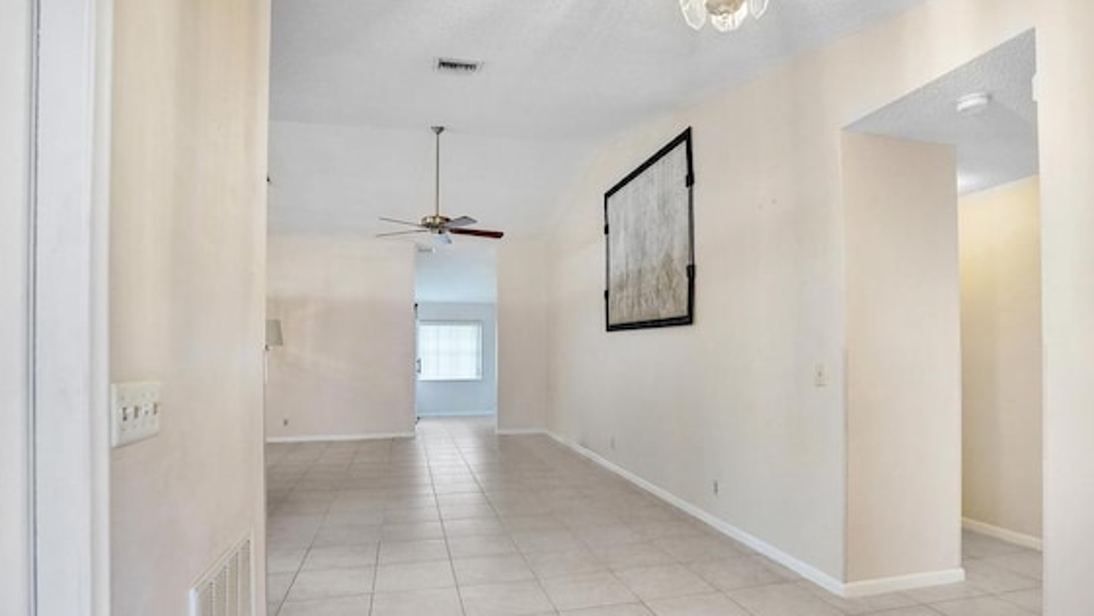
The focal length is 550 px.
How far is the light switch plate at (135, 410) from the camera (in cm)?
108.1
